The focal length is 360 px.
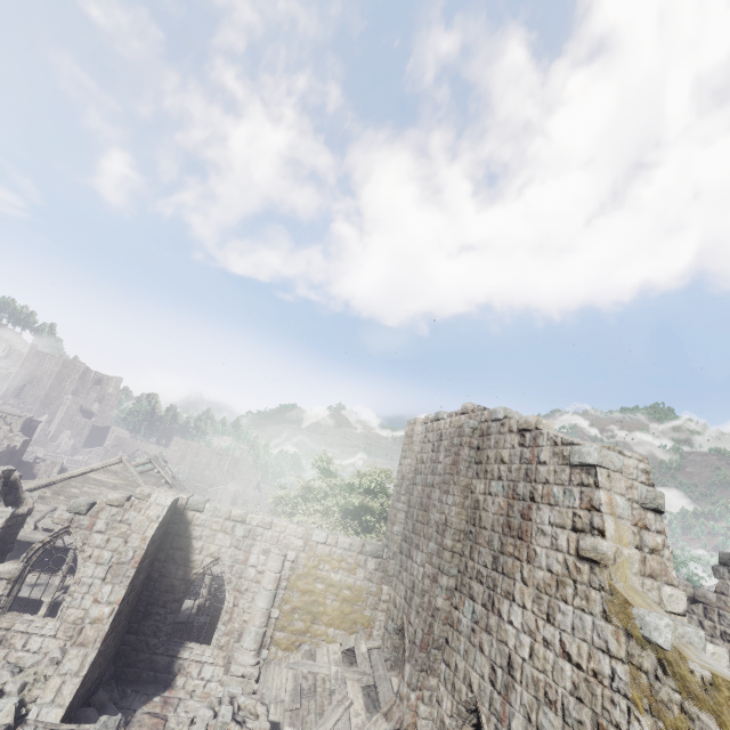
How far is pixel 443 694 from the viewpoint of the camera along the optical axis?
10102 mm

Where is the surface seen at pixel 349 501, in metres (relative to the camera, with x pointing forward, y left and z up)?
(22.66, 0.96, -8.46)

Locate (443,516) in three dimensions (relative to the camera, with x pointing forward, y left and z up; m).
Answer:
(12.33, -2.64, -5.10)

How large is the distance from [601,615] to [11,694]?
1528 centimetres

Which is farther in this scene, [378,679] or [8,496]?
[8,496]

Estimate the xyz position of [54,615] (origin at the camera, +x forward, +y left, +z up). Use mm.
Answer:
(18219, 15514, -12497)

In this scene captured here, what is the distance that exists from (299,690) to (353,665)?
2124 mm

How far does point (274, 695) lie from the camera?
12.1 metres

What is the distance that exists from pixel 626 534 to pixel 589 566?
0.97 metres

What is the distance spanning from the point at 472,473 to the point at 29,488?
2310 cm

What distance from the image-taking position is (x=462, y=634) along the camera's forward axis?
33.3ft

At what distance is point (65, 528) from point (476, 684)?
1431 cm

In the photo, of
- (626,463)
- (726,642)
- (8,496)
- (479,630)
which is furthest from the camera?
(8,496)

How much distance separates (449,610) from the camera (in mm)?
11016

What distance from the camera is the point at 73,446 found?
3115 inches

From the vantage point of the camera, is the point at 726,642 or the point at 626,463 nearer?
the point at 626,463

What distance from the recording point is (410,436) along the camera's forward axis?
1781 cm

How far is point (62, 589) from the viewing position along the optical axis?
17500 mm

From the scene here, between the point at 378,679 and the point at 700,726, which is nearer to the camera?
the point at 700,726

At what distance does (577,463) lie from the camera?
27.2ft

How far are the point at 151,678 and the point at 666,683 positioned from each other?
50.3ft

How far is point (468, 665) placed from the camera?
9.55 metres

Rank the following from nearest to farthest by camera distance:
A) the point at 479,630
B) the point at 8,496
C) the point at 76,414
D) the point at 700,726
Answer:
the point at 700,726, the point at 479,630, the point at 8,496, the point at 76,414
